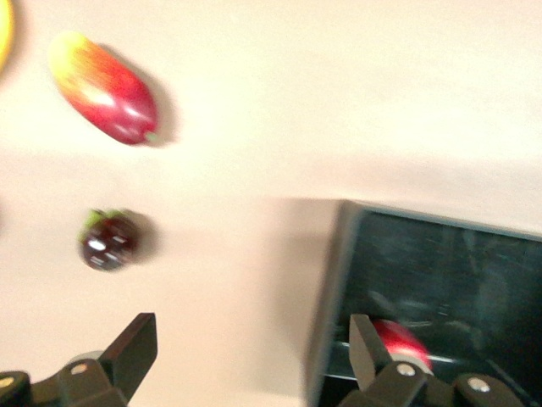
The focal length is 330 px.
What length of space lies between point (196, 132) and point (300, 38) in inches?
5.75

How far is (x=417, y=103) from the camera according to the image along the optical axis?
13.73 inches

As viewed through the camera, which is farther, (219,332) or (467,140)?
(219,332)

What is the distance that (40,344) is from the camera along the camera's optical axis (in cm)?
40.8

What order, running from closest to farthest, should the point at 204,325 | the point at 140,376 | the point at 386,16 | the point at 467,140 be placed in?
the point at 140,376, the point at 386,16, the point at 467,140, the point at 204,325

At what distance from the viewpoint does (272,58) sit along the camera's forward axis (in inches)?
13.44

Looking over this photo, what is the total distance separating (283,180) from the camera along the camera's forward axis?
36.5 cm

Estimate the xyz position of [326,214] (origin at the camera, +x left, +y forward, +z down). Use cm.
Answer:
(-6.0, 37.2, 0.8)

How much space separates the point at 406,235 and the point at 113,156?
34.2 cm

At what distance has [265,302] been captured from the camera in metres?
0.393

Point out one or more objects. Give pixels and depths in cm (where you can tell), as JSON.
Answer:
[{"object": "smooth round red fruit", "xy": [108, 240], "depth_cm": 32.9}, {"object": "box wall", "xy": [338, 289]}, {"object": "apple", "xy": [400, 342], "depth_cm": 33.7}, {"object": "oblong red-and-yellow fruit", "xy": [106, 87], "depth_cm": 29.5}]

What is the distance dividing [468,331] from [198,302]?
0.330 m

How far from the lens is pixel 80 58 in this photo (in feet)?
0.974

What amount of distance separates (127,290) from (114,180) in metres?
0.132

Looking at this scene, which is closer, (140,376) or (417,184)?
(140,376)

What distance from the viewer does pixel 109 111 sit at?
0.300 meters

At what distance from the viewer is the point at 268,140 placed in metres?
0.357

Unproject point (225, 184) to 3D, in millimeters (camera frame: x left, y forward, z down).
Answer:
(54, 367, -25)
